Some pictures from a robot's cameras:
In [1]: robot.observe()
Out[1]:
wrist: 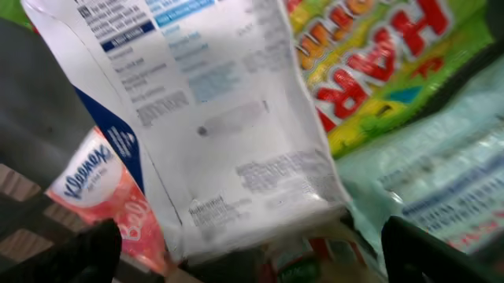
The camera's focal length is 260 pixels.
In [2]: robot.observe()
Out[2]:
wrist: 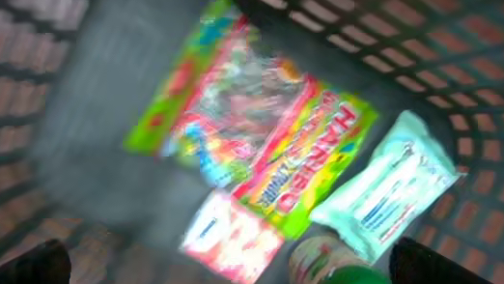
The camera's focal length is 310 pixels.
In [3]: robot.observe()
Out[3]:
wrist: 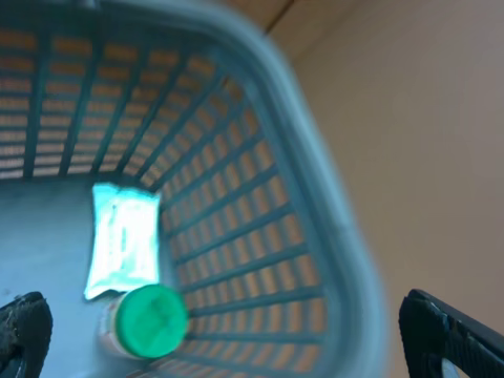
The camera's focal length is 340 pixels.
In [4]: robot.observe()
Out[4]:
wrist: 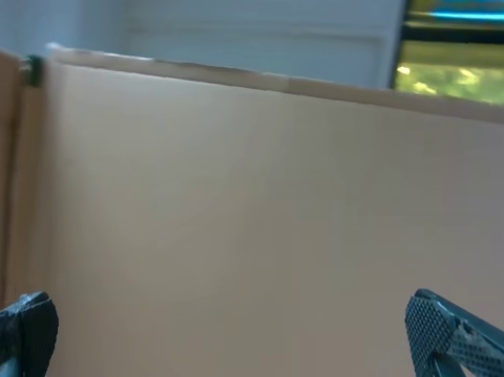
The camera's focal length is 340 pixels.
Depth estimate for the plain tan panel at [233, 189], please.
roughly 27 inches
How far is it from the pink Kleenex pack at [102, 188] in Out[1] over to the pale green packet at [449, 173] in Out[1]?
roughly 6 inches
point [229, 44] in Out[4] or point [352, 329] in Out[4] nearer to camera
point [352, 329] in Out[4]
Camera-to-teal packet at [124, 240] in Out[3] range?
roughly 15 inches
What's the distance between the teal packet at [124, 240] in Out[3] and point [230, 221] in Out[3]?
roughly 5 inches
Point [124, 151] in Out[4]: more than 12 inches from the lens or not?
yes
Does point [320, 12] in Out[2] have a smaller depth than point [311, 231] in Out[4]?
yes
